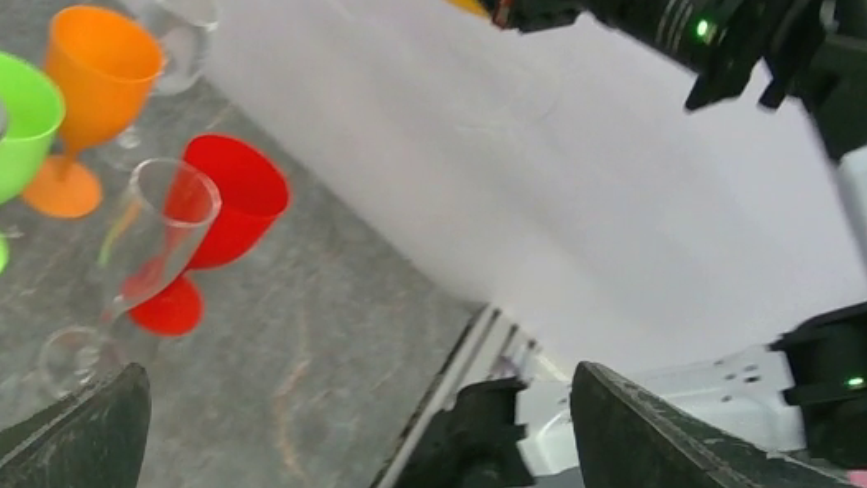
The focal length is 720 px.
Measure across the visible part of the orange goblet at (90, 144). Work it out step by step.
Actual size ~ 18.3 cm
Opposite edges: (78, 217), (112, 12)
Size in pixels = sqrt((112 - 78)**2 + (217 - 12)**2) = 208 px
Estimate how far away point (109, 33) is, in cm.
57.1
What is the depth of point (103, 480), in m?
0.12
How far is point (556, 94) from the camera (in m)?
0.74
